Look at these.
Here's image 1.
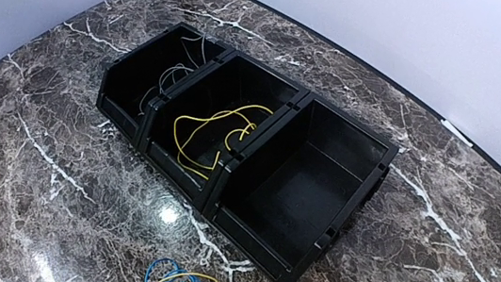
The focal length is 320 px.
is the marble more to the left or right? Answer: left
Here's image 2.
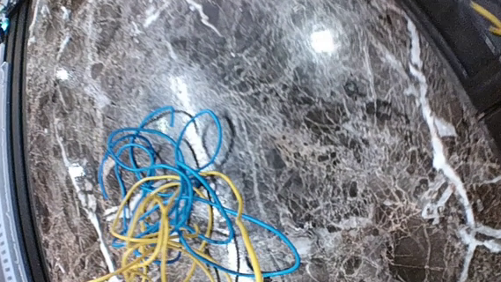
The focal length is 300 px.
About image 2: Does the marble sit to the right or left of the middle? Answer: right
